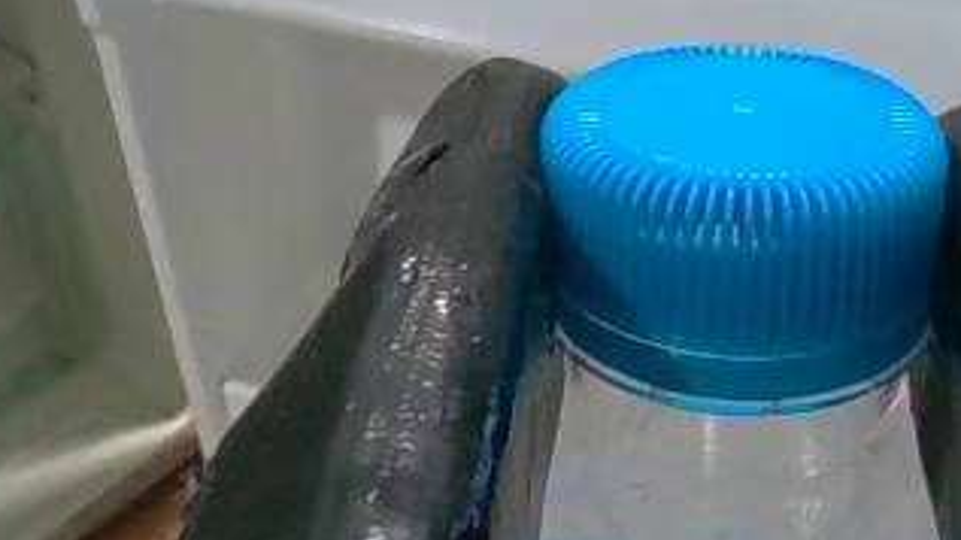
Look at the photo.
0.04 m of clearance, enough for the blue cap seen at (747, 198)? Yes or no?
yes
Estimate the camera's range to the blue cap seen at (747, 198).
3.0 in
